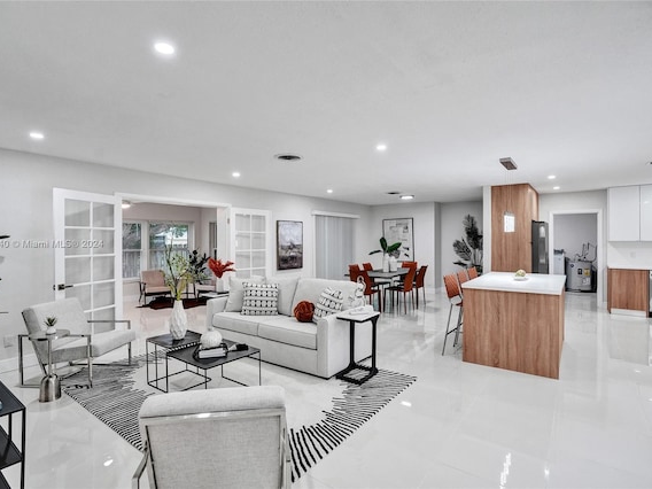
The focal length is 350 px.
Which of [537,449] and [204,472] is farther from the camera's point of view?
[537,449]

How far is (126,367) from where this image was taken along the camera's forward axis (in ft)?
13.0

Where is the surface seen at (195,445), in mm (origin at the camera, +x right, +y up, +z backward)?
(-509, -786, -1375)

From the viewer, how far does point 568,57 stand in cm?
210

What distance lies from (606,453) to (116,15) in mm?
3835

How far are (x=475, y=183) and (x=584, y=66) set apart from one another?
447 cm

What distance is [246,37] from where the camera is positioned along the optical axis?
1.88 metres

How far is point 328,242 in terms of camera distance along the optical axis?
9212 mm

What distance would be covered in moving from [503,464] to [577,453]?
0.55m

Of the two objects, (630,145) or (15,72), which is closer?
(15,72)

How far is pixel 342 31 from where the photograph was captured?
6.01 ft

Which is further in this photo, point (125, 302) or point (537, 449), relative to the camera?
point (125, 302)

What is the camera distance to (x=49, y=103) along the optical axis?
9.01 feet

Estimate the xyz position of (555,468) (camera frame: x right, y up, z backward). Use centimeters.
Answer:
(142, -139, -221)

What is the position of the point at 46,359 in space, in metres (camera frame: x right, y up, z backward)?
(-2.70, -1.11, -3.39)

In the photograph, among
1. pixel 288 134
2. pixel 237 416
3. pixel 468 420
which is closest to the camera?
pixel 237 416

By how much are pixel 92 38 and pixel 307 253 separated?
22.0 feet

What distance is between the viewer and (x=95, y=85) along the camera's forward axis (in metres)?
2.43

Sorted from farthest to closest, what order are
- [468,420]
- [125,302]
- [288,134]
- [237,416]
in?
1. [125,302]
2. [288,134]
3. [468,420]
4. [237,416]

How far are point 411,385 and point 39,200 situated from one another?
477 cm

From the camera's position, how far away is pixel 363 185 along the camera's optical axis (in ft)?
22.3

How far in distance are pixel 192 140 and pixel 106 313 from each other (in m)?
2.90

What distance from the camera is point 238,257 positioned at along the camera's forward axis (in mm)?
6782
